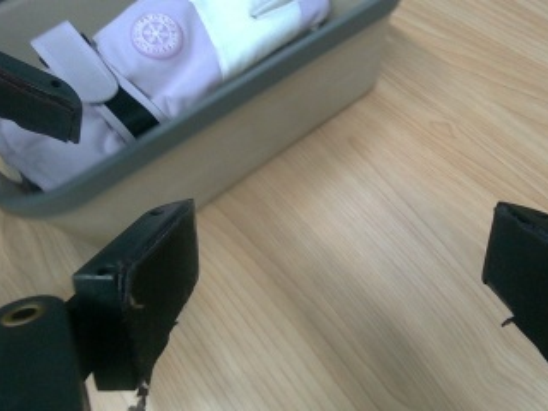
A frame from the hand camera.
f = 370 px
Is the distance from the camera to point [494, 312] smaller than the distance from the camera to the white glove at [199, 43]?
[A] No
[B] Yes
[B] Yes
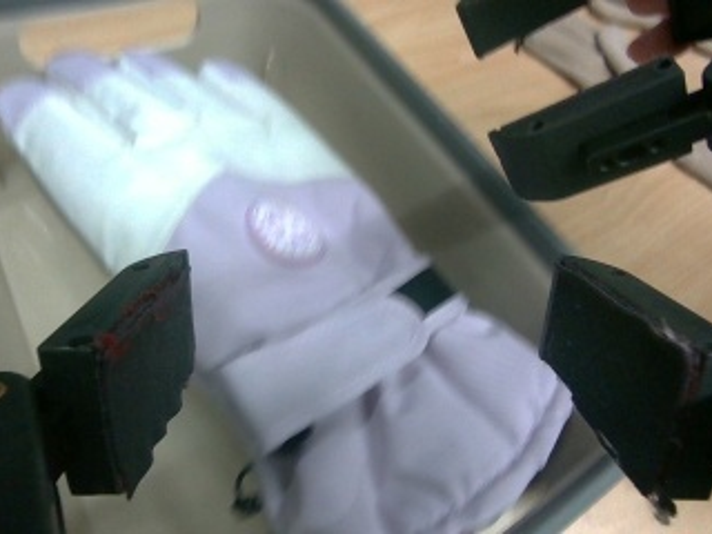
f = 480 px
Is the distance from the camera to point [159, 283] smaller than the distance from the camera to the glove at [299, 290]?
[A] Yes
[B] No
[A] Yes
